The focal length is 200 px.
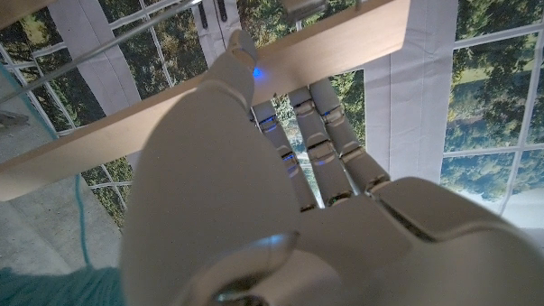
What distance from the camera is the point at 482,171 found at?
1.416 ft

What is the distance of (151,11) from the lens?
0.459 m

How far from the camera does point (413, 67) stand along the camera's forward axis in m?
0.395

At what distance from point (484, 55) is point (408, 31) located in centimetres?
13.9

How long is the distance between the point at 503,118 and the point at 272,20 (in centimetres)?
48.5

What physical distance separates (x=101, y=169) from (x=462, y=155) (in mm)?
1050

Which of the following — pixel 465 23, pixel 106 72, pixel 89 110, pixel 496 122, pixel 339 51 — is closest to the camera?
pixel 339 51

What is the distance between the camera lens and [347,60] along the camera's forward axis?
0.426 ft

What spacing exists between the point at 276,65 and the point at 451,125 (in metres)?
0.465

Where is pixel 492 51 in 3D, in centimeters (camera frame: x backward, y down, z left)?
(-36.2, -16.6, -39.1)

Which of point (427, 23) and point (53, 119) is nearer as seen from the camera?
point (427, 23)

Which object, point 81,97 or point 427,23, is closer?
point 427,23

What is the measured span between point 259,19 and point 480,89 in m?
0.444

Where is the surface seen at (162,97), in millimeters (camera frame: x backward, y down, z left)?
(-146, -36, 79)

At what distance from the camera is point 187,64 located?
0.485 meters

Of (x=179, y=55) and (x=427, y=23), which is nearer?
(x=427, y=23)

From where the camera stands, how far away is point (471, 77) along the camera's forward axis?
38.0 centimetres

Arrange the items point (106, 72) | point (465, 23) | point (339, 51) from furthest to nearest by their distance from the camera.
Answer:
1. point (106, 72)
2. point (465, 23)
3. point (339, 51)

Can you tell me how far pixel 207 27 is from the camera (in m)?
0.442

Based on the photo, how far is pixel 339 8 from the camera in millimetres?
386

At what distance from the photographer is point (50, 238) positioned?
69.4 centimetres

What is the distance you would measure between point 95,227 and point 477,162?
125.9 centimetres

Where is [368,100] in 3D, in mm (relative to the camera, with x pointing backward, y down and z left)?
(-433, -102, -206)
